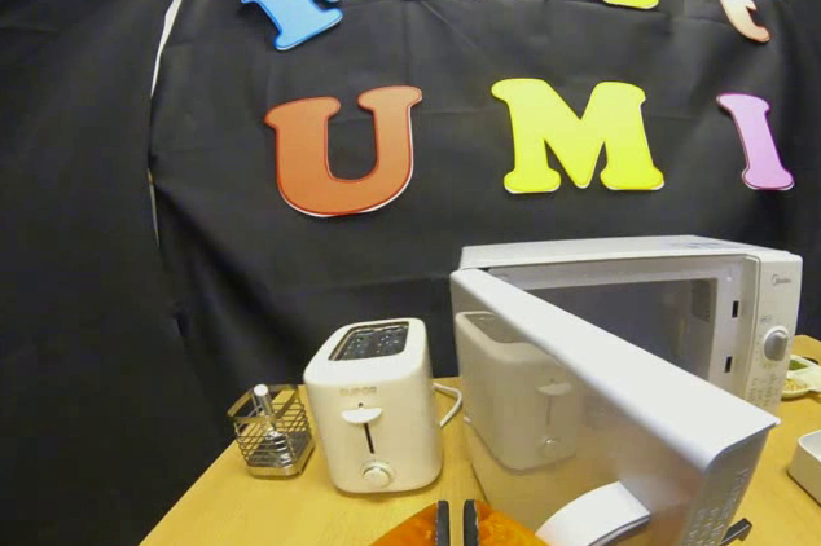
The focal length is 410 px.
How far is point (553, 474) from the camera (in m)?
0.193
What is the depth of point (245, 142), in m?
0.655
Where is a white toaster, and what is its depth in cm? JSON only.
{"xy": [373, 405], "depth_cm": 36.8}
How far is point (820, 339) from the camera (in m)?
0.771
